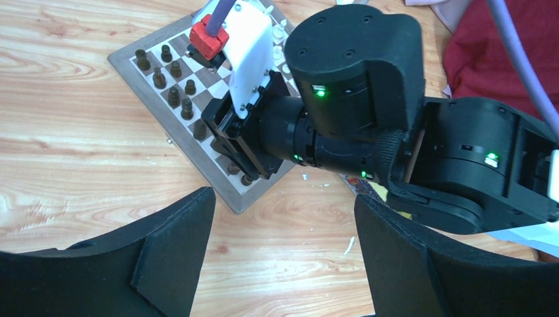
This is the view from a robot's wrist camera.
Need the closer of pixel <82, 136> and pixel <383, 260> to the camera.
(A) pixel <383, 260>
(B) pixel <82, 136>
(A)
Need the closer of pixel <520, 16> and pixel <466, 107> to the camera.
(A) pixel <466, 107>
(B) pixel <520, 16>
(A)
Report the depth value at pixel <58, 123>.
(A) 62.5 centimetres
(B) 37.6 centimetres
(B)
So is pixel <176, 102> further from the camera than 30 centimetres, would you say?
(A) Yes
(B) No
(A)
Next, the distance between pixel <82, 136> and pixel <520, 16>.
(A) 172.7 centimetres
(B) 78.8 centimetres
(B)
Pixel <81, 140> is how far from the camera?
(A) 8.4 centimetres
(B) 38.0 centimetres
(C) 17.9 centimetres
(B)
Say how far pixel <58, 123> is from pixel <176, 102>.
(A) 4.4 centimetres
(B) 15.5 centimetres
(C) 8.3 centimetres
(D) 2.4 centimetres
(B)
